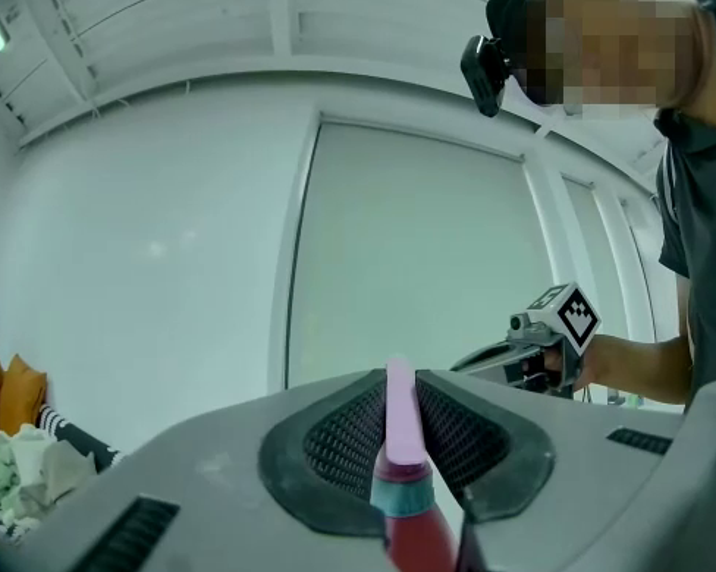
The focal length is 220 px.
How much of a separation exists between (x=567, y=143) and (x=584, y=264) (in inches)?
49.20

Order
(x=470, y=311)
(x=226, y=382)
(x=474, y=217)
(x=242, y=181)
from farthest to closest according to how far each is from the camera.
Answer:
1. (x=474, y=217)
2. (x=470, y=311)
3. (x=242, y=181)
4. (x=226, y=382)

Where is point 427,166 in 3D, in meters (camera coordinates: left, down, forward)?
(-0.413, -0.736, 1.191)

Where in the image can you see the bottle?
(417, 540)

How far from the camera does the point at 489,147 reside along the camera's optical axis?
1.26 metres

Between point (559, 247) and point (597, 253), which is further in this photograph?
point (597, 253)

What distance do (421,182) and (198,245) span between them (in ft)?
3.81

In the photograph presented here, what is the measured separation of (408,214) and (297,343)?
32.82 inches

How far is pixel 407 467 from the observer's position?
78 mm

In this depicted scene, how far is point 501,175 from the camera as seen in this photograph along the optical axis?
123.7 cm

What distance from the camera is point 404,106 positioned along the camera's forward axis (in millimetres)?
1096

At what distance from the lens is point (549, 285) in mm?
1084

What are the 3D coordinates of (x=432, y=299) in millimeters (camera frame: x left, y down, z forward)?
(-353, 71, 1022)

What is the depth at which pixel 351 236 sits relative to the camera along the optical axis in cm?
106.3

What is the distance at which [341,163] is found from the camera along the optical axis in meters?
1.15

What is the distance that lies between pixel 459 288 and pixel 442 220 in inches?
15.22

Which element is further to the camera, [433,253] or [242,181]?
[433,253]

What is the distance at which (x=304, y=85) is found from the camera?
1.07m
